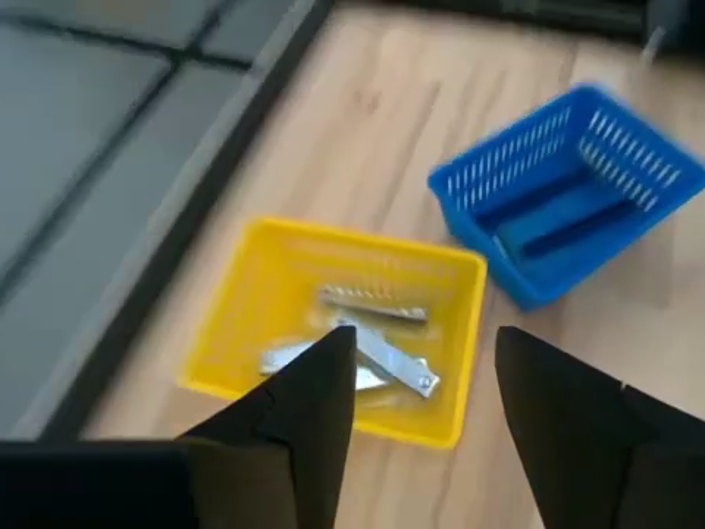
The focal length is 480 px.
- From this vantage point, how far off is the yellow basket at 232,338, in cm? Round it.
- about 28 cm
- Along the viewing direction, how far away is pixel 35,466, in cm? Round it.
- about 4 cm
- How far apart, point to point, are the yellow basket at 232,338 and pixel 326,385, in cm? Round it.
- about 22 cm
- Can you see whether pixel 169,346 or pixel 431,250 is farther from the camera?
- pixel 169,346
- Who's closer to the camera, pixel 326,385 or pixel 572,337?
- pixel 326,385
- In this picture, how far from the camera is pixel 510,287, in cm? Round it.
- about 29 cm
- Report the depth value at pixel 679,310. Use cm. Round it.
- about 29 cm
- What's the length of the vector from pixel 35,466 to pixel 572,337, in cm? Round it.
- about 30 cm
